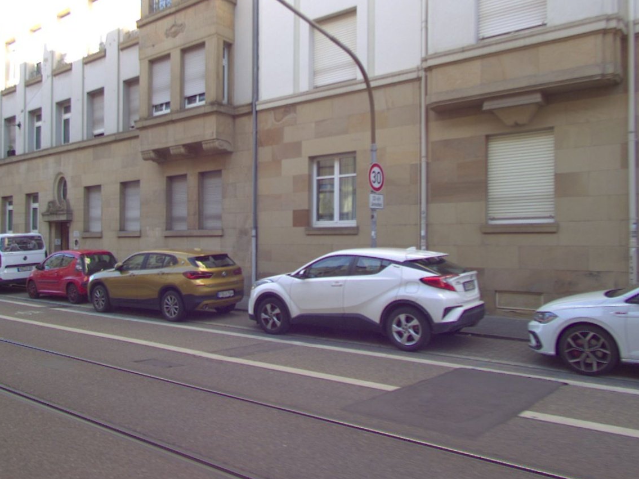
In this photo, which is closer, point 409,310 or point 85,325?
point 409,310

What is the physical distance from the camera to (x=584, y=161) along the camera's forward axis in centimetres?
1113

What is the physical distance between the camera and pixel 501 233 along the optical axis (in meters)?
12.0

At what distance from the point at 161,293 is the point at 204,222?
557 cm

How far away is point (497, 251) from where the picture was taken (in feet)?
39.4

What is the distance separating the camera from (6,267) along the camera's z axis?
17075mm

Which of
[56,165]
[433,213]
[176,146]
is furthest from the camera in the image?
[56,165]

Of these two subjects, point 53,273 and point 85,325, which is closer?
point 85,325

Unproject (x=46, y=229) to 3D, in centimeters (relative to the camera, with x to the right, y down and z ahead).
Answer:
(-1144, -41, 2236)

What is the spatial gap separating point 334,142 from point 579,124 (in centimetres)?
541

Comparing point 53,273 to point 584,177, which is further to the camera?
point 53,273

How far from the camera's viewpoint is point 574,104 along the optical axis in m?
11.2

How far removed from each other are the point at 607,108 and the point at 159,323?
9.47 meters

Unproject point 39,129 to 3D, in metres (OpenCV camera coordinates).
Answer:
(-12.32, -4.71, 23.43)

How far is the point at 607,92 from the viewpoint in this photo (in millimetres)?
10915

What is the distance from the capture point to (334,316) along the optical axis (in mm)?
9601

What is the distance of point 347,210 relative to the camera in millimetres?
14828

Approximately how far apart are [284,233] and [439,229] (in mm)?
4320

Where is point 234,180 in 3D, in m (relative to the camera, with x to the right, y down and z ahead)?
(-2.49, -1.66, 16.23)

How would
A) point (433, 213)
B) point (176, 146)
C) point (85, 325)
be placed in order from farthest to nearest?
point (176, 146) > point (433, 213) > point (85, 325)

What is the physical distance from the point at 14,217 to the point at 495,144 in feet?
68.9

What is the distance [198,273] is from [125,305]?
237cm

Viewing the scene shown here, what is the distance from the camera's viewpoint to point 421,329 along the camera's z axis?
29.2 ft
